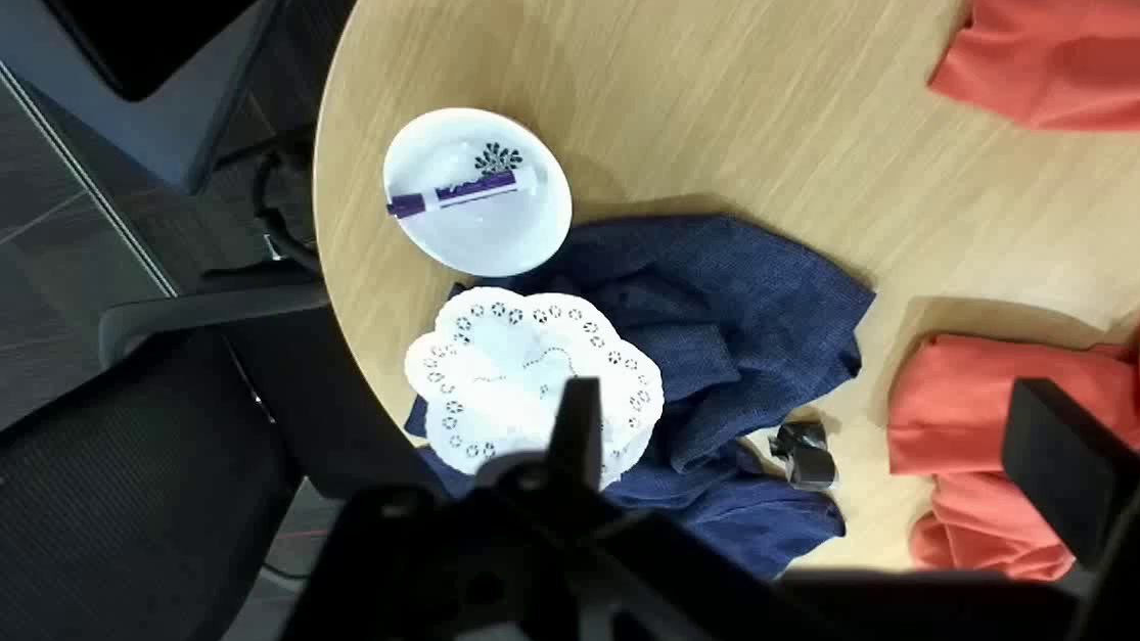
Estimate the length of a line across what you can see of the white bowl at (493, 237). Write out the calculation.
True size ≈ 14.9 cm
Edge pixels: (392, 143), (561, 239)
Size in pixels = √((561 − 392)² + (239 − 143)²) = 194 px
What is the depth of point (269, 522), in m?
1.248
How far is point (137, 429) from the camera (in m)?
0.979
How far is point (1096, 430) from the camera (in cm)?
13.1
